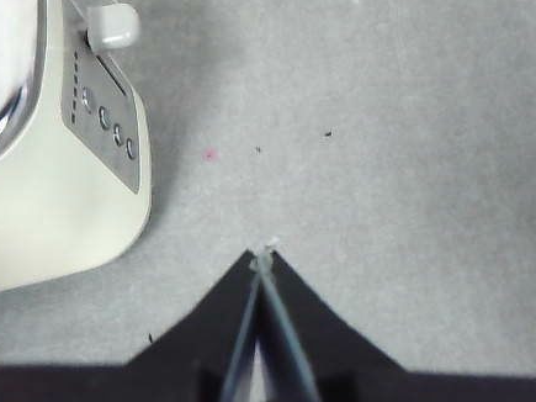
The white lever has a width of 2.8cm.
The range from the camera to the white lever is 30.2cm.
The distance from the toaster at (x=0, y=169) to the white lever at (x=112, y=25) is 10.4cm.
